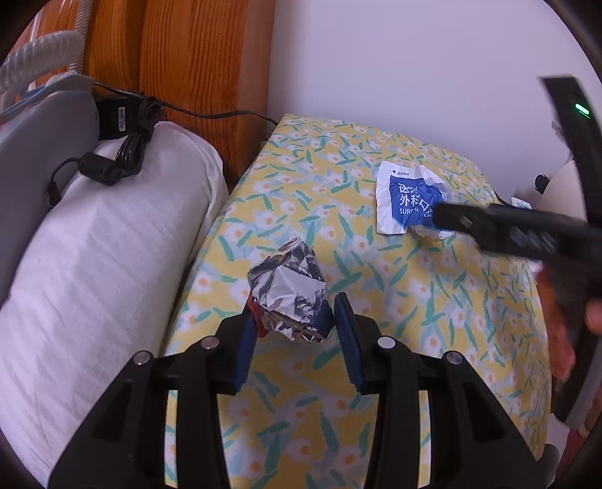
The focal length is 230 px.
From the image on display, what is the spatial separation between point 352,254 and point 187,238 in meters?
0.135

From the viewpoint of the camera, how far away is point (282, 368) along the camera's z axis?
0.123m

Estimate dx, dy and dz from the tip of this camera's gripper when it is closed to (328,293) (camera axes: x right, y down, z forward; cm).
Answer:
(2.2, -0.2, 2.6)

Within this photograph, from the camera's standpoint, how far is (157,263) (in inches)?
5.65

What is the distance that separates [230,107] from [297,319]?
0.754ft

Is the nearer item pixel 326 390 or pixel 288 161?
pixel 326 390

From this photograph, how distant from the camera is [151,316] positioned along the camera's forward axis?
0.129 m

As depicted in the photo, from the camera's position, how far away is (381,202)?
7.55 inches

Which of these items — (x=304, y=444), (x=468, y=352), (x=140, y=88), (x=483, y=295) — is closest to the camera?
(x=304, y=444)

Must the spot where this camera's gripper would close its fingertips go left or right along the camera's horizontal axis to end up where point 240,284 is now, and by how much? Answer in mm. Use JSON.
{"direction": "left", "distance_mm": 38}

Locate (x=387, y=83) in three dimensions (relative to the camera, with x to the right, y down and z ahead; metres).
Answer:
(0.151, -0.270, 0.296)

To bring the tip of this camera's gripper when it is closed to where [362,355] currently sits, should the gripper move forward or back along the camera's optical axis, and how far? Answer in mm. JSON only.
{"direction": "back", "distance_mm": 59}

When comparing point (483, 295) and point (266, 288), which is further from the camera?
point (483, 295)

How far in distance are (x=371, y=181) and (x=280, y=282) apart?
0.609ft

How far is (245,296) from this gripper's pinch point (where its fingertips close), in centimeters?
3.8

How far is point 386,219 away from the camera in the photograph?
0.606ft

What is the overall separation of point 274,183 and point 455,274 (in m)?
0.194

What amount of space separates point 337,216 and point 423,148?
0.842ft

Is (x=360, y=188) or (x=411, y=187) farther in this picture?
(x=360, y=188)

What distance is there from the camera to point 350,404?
11.1cm

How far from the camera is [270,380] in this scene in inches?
4.61

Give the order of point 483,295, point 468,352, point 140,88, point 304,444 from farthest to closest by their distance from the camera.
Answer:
point 140,88 > point 483,295 > point 468,352 > point 304,444

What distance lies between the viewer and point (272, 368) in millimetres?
122

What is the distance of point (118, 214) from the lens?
127mm

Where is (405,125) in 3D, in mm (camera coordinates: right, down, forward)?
(197, -216, 347)

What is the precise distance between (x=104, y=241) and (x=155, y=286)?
0.049 meters

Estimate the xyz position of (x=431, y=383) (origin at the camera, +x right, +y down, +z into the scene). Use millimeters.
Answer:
(48, 49, 61)
